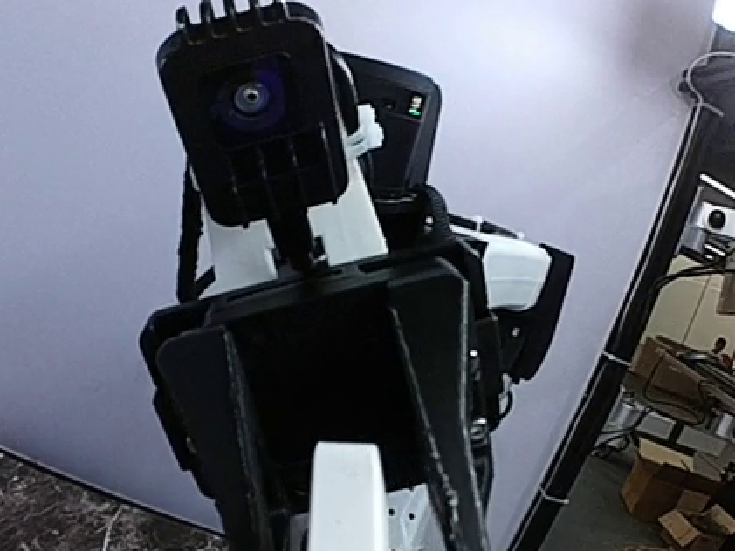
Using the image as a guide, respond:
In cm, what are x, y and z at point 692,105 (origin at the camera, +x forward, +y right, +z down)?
(67.4, 41.4, -22.6)

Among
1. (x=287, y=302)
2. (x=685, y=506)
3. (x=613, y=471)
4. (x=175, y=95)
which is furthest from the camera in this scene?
(x=613, y=471)

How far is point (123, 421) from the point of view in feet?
2.341

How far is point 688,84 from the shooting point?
0.652m

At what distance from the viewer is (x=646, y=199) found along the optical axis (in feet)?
2.267

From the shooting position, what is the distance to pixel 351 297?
0.155m

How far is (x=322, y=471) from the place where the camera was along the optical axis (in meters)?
0.082

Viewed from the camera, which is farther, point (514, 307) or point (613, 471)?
point (613, 471)

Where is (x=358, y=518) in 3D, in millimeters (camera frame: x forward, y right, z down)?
(75, -1, 32)

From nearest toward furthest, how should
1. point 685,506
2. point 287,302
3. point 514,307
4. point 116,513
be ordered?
point 287,302
point 514,307
point 116,513
point 685,506

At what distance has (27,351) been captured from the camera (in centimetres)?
70.0

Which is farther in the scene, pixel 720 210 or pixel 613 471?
pixel 613 471

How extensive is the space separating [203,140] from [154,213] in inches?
23.26

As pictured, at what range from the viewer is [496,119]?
67.5 centimetres

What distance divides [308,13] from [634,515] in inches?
146.41

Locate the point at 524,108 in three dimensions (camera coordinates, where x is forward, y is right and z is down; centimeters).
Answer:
(67.4, 18.4, -19.8)

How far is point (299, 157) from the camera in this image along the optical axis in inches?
5.65

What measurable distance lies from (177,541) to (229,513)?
1.978ft

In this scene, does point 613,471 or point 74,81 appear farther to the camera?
point 613,471

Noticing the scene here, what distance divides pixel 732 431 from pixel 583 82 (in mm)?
530

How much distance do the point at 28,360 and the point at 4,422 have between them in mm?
109

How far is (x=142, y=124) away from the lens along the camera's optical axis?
0.668 metres
